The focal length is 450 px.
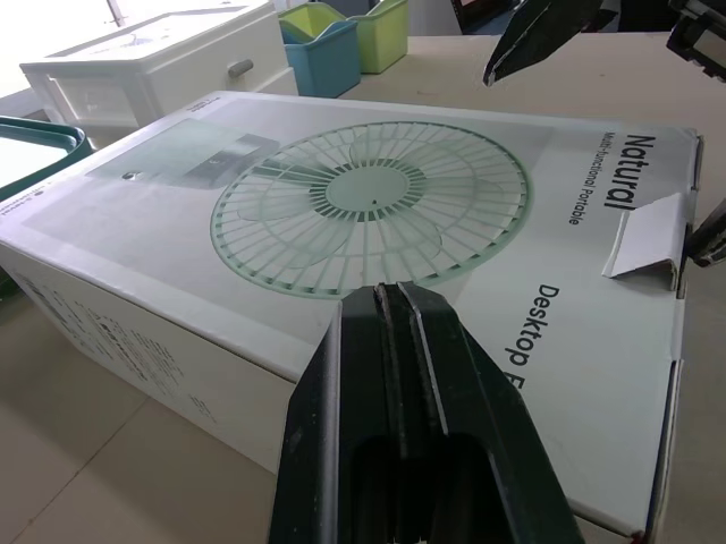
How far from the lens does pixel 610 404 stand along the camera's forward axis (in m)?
0.084

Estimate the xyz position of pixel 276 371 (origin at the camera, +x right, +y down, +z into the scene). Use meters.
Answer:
(-0.020, 0.023, 0.102)

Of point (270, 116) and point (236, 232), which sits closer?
point (236, 232)

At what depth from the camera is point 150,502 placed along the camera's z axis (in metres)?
0.162

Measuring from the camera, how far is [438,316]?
0.084 meters

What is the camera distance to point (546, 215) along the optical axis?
13.0 cm

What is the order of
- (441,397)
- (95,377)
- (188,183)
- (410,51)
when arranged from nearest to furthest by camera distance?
(441,397)
(188,183)
(95,377)
(410,51)

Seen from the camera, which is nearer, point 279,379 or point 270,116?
point 279,379

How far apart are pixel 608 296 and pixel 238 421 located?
11.5cm

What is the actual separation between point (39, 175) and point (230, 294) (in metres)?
0.175

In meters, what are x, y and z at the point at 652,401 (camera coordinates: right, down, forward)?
(0.055, 0.025, 0.084)

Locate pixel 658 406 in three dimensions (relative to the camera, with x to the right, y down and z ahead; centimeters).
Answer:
(5.6, 2.6, 8.3)

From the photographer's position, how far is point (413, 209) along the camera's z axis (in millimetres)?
141

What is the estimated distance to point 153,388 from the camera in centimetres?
18.3

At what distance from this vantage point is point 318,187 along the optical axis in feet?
0.520

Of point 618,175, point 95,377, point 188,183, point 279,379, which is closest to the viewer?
point 279,379

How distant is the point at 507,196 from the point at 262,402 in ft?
0.312

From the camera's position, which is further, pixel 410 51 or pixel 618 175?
pixel 410 51

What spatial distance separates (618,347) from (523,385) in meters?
0.024

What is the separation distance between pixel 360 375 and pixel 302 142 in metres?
0.145

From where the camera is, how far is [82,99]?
30.8 centimetres

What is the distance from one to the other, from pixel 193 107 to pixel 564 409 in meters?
0.234

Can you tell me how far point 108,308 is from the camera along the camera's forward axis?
14.2 cm
